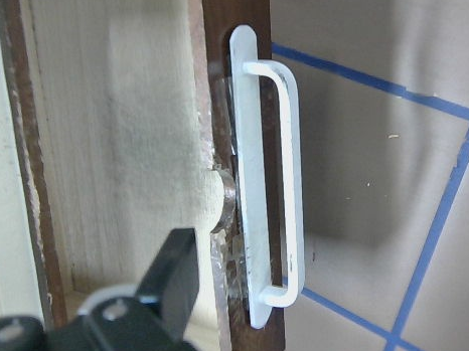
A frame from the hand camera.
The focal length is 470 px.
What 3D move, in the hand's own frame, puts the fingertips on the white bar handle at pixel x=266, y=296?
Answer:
1.6 inches to the left / 4.4 inches down / 5.6 inches forward
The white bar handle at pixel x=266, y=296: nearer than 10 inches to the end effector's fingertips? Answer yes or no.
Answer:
yes
